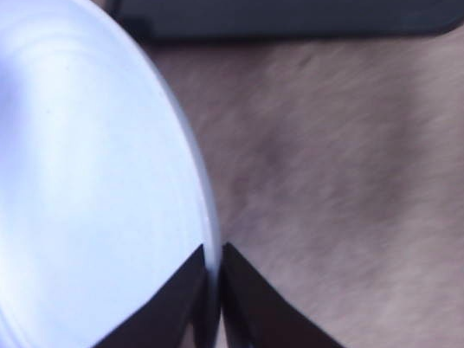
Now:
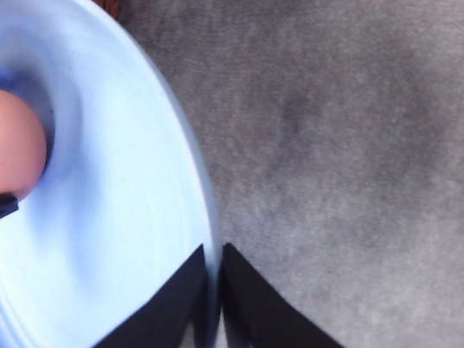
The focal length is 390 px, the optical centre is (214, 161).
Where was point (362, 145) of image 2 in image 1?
[298, 219]
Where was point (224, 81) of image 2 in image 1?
hidden
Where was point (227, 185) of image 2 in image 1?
hidden
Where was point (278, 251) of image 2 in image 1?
hidden
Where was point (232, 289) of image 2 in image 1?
on the gripper
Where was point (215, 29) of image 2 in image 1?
hidden
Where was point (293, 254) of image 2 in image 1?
hidden
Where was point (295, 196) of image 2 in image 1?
hidden
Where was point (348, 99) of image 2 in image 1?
[285, 178]
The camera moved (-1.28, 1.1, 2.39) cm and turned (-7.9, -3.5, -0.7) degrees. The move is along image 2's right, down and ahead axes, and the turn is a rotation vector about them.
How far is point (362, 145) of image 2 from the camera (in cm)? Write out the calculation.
Same point in image 1: (298, 219)
Lens distortion: small
Without the rotation = (298, 219) rotated by (7.9, 3.5, 0.7) degrees = (322, 166)
Shift in x = 322 - 362 = -40 px
Pixels from centre = 322 - 214 = 108 px
Depth = (focal length * move right - pixels from centre * move ahead) / shift = (390 * (-1.28) - 108 * 2.39) / (-40) = (-499.2 - 258.12) / (-40) = -757.32 / (-40) = 18.9 cm
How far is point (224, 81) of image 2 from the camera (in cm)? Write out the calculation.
Same point in image 1: hidden, so can't triangulate
Depth by eye ~ 24.3 cm
